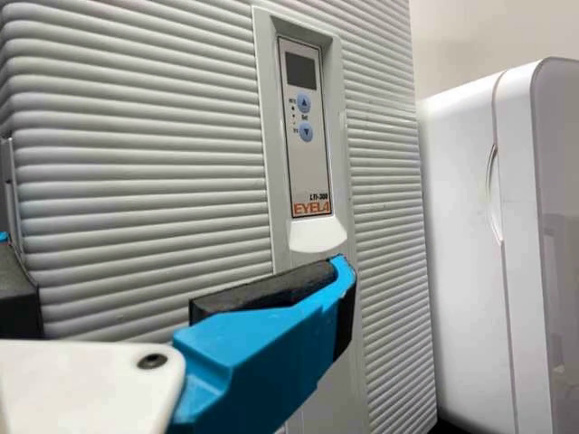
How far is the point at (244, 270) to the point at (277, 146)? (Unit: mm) I'd say 76 millimeters.
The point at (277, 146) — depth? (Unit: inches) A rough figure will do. Roughly 10 inches.
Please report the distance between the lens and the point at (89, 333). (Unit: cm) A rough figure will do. Close to 17 centimeters.
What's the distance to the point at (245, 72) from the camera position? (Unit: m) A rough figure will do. 0.23 meters.
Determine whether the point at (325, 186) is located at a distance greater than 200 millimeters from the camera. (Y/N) Y
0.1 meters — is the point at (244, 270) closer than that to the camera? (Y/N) N
